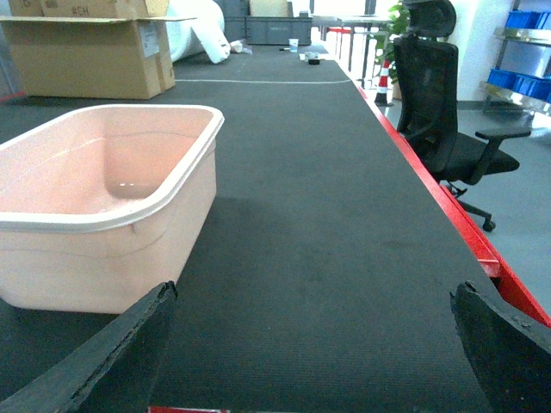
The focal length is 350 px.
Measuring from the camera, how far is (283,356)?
34.1 cm

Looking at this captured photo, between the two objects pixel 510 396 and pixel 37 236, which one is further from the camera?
pixel 37 236

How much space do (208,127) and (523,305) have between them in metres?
0.443

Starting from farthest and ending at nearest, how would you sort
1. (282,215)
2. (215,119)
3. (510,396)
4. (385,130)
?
(385,130)
(282,215)
(215,119)
(510,396)

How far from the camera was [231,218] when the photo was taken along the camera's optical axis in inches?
21.64

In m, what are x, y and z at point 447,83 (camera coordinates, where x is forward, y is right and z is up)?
(1.436, 0.688, 0.548)

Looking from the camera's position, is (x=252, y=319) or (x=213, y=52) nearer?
(x=252, y=319)

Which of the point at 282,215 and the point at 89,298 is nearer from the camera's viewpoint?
the point at 89,298

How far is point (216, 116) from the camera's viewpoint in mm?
500

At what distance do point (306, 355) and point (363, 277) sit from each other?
0.438 ft

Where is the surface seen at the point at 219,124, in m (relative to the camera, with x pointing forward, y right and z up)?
(0.479, -0.086, 0.126)

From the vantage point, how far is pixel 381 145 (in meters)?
0.840

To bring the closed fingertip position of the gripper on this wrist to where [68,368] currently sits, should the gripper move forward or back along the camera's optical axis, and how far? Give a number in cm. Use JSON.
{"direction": "back", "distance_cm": 3.2}

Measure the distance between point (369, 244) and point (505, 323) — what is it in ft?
1.374

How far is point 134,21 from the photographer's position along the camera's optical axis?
107.3 cm

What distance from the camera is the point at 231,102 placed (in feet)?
3.842

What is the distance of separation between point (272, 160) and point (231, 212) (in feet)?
0.761

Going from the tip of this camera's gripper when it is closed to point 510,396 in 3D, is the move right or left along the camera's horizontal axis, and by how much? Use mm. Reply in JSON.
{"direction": "right", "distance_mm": 43}

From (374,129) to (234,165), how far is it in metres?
0.434

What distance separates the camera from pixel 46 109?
1.091 meters

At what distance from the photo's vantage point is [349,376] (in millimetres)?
326

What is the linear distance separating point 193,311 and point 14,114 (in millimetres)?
1061

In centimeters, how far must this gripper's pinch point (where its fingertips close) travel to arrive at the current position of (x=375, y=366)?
27.5

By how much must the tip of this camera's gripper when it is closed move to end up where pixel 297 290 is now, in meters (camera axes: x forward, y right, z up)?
(0.312, 0.010, -0.067)

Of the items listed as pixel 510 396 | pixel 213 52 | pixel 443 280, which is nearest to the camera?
pixel 510 396

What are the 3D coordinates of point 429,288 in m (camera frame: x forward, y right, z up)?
(0.417, 0.177, -0.088)

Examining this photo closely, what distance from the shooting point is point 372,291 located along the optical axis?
1.354 feet
